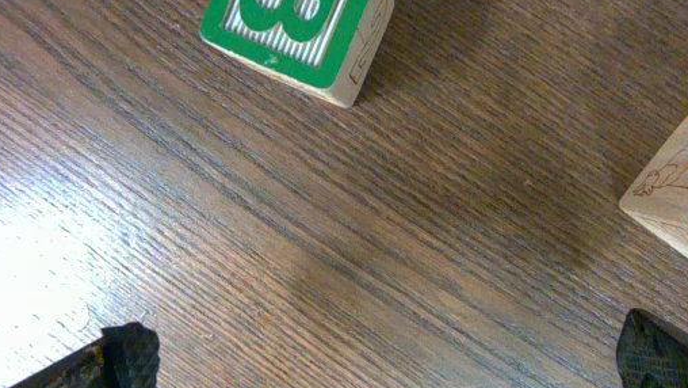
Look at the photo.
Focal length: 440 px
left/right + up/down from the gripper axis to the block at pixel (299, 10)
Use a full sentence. The in-plane displacement from the gripper axis to the block at pixel (299, 10) amounts to 0.5 in to the left and 2.6 in up.
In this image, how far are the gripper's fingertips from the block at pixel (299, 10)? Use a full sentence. The straight-line distance between the gripper tips and the block at pixel (299, 10) is 2.8 in.
